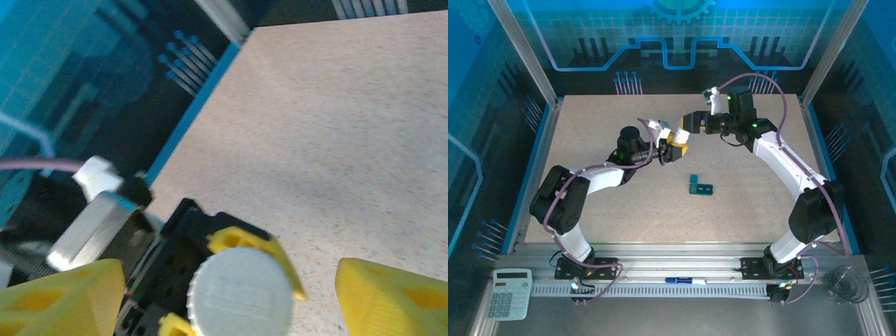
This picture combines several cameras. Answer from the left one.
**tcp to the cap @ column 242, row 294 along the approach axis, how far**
0.6 centimeters.

